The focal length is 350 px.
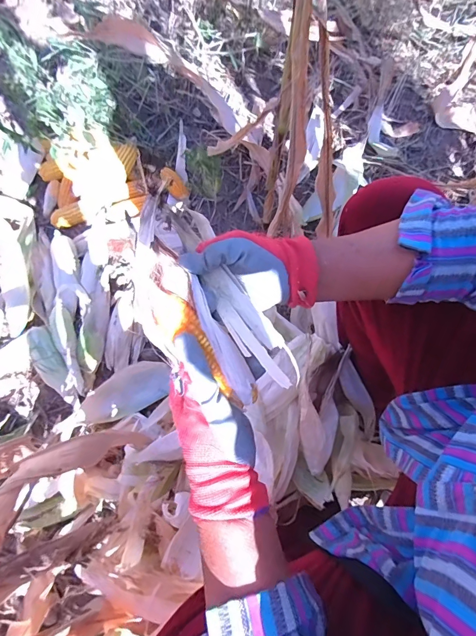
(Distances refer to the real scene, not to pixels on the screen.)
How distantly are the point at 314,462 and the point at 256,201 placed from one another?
2.096ft

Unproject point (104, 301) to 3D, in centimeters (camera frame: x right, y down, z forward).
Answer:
(-30.1, -3.8, 79.0)

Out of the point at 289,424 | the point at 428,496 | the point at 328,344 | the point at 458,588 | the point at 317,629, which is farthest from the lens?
the point at 328,344

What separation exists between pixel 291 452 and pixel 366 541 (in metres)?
0.186

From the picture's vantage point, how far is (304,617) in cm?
25.5

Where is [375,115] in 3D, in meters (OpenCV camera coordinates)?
(0.335, -0.493, 0.859)

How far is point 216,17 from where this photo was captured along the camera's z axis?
924mm

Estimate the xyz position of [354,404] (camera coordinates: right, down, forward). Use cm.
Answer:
(20.2, 14.9, 61.0)

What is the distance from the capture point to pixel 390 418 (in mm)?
451

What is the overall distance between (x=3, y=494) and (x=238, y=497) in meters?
0.192

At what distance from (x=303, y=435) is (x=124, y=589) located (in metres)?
0.302

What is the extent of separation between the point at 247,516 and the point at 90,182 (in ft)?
3.092

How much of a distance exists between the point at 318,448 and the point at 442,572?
0.935 feet

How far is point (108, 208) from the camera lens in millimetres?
940

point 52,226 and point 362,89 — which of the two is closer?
point 362,89

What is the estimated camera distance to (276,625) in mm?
241

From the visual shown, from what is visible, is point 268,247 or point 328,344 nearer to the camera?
point 268,247

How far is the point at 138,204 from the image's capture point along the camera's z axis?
940 millimetres

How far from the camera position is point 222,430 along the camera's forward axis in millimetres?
284

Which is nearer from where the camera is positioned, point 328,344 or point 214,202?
point 328,344

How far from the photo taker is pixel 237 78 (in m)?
0.932

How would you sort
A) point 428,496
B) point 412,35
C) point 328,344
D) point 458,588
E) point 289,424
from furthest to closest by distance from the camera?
point 412,35, point 328,344, point 289,424, point 428,496, point 458,588

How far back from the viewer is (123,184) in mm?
953
